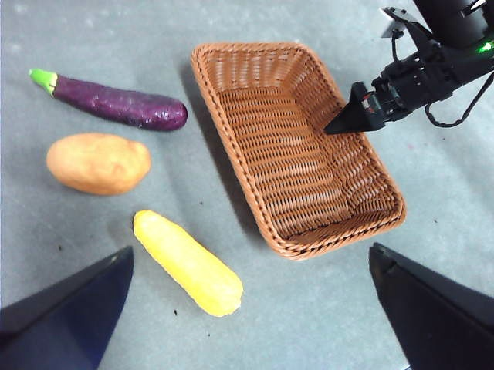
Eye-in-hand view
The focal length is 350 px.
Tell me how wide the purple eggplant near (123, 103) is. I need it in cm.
about 4 centimeters
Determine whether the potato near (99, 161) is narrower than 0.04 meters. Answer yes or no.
no
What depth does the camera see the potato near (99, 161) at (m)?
about 0.33 meters
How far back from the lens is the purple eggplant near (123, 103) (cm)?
about 40 centimeters
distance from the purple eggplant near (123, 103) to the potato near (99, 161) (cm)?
about 10 centimeters
